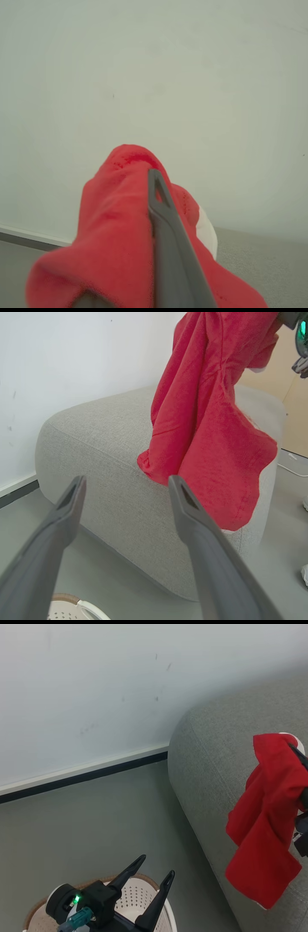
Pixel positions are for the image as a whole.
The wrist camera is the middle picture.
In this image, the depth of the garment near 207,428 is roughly 9.0in.
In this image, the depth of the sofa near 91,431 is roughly 17.9in.
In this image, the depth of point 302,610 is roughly 22.4in.
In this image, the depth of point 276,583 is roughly 24.6in.
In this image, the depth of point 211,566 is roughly 2.8in.
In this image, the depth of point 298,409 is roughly 53.0in.
